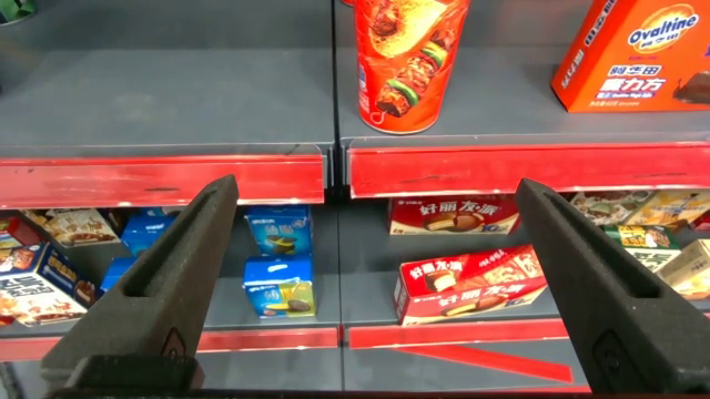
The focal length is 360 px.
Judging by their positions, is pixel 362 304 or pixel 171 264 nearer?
pixel 171 264

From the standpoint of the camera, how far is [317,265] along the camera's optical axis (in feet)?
1.977

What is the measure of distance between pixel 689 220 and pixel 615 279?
0.656 meters

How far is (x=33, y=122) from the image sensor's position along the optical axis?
286mm

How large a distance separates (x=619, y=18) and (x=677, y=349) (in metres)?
0.254

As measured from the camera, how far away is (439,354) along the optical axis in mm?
584

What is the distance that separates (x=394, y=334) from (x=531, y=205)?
0.486m

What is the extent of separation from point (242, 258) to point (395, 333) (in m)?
0.275

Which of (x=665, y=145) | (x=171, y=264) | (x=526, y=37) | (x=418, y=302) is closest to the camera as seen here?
(x=171, y=264)

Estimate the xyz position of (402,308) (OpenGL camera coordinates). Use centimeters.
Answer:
(6.8, -15.9, -52.7)

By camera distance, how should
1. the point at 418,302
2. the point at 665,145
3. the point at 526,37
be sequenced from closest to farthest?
the point at 665,145 → the point at 526,37 → the point at 418,302

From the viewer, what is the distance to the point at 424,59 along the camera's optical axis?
0.790ft

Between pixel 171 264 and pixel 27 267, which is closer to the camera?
pixel 171 264

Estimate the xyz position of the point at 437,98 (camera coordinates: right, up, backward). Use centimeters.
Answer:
(6.1, 7.5, -26.7)

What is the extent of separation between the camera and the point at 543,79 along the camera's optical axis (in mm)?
321

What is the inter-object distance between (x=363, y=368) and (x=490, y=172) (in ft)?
1.568

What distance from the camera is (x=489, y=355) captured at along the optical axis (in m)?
0.608

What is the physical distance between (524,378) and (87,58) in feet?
2.445

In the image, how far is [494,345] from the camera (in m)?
0.607

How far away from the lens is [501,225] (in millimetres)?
615

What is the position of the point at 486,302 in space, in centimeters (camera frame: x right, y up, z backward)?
(19.0, -14.9, -52.4)

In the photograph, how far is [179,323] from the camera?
0.080 meters

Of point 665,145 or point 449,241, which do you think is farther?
point 449,241
